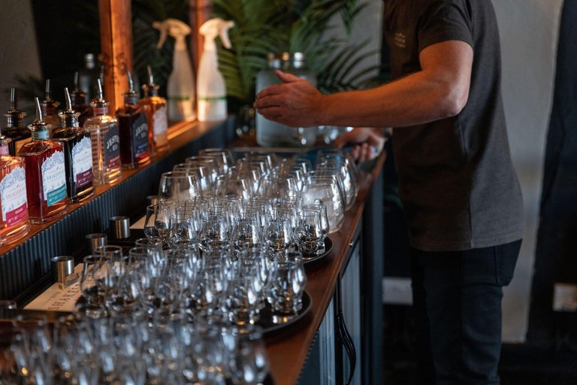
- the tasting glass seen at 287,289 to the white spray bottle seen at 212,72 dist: 1.47 m
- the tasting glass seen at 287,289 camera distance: 1.56 m
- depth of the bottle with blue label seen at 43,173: 1.74 m
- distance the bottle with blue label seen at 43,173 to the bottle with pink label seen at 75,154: 0.13 m
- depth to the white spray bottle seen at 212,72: 2.91 m
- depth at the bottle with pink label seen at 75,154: 1.85 m
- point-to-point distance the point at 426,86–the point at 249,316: 0.67 m
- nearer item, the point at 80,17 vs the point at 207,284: the point at 207,284
